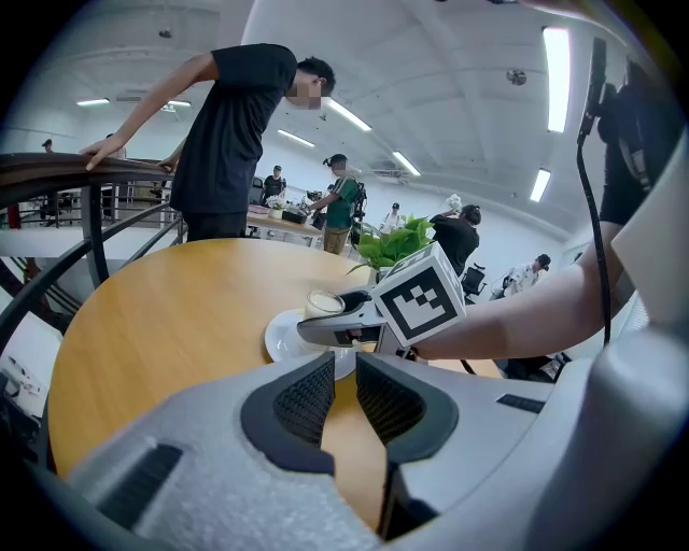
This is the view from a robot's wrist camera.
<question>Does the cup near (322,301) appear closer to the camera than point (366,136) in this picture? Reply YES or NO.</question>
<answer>YES</answer>
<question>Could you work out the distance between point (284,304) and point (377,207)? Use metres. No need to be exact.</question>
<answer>It's about 6.2 m.</answer>
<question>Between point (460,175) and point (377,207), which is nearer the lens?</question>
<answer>Point (460,175) is closer to the camera.</answer>
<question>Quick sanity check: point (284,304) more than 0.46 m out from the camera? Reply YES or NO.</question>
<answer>NO</answer>
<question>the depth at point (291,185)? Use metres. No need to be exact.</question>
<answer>Approximately 5.2 m.</answer>
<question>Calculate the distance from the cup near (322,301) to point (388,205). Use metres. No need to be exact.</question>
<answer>My estimate is 6.1 m.</answer>
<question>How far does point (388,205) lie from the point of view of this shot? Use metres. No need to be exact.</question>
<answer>Roughly 5.6 m.</answer>
